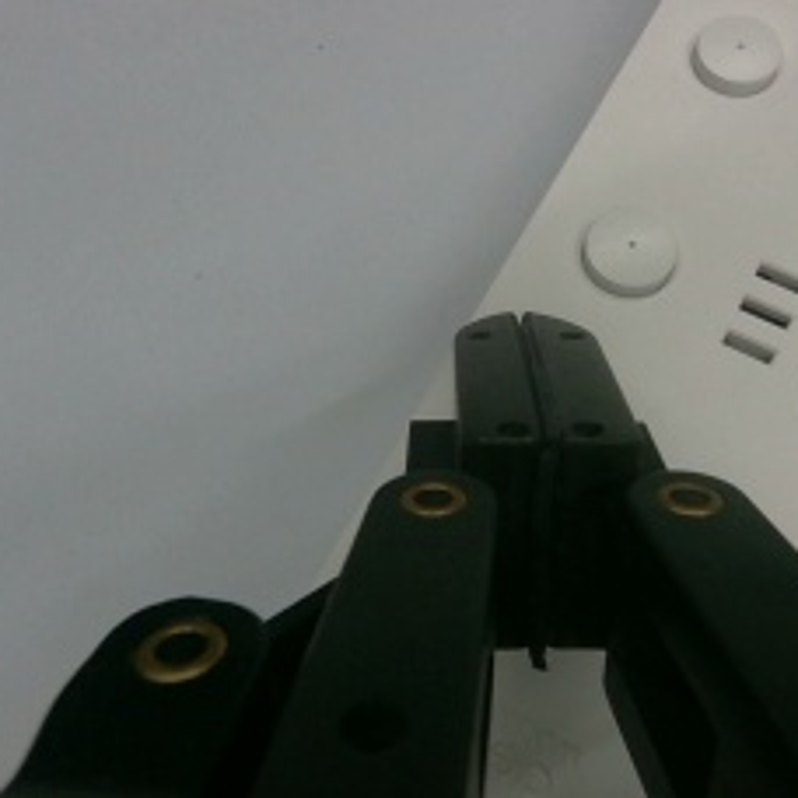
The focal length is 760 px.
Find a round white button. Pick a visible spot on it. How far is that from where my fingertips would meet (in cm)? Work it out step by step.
Where the fingertips would meet: pixel (533, 433), depth ≈ 11.2 cm
Round white button: pixel (631, 257), depth ≈ 12.0 cm
Forward = object depth - fingertip depth = 12.0 - 11.2 = 0.8 cm
Right of the fingertips ≈ 1.6 cm
Down from the fingertips ≈ -2.8 cm
Total distance = √(forward² + right² + down²) = √(0.8² + 1.6² + (-2.8)²) = 3.3 cm
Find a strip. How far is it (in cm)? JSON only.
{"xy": [754, 264], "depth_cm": 11.9}
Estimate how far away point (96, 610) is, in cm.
13.8
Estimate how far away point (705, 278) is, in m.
0.12
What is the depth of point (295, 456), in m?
0.14
